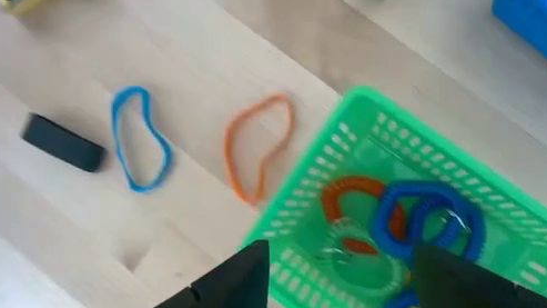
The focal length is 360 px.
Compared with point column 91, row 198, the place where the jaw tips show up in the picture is lower.
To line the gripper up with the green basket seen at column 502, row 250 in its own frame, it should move 4 inches to the right and 2 inches down.
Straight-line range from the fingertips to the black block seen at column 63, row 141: 9 inches.
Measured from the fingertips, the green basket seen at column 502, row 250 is 6 inches away.
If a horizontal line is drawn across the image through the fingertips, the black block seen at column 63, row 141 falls above it.
